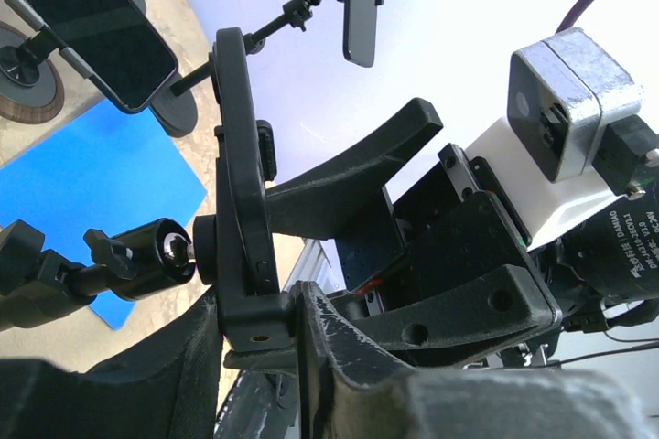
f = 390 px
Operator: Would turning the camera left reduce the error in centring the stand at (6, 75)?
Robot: Yes
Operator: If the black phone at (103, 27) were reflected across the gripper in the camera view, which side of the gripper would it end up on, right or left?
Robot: Right
